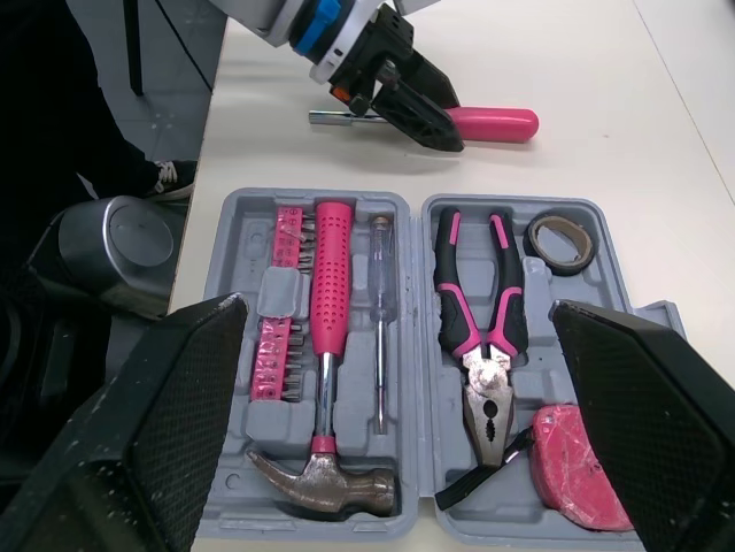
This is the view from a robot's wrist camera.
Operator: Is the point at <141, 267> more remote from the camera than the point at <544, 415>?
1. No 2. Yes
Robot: 2
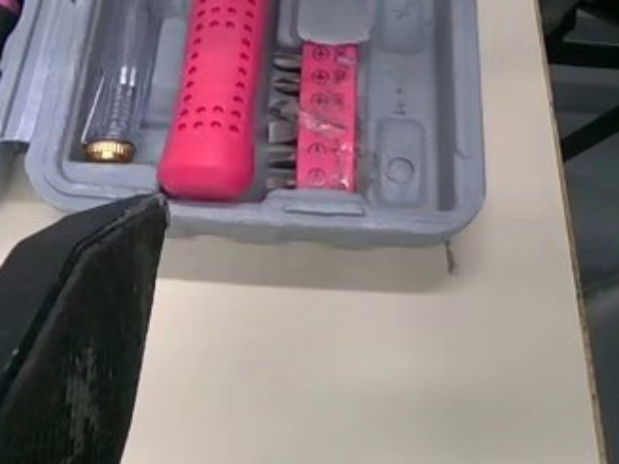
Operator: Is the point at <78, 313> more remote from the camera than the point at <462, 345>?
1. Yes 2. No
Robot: 2
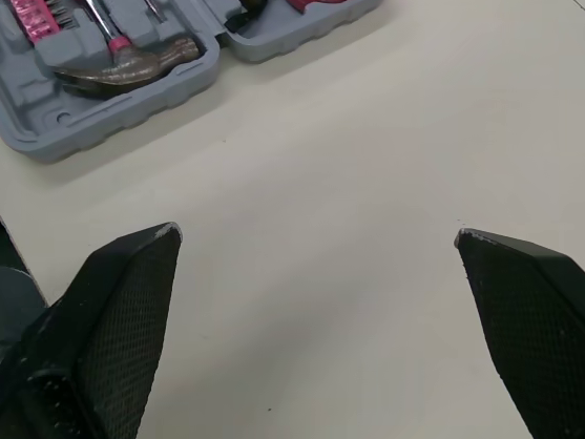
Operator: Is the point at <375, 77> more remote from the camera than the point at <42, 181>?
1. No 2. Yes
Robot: 2
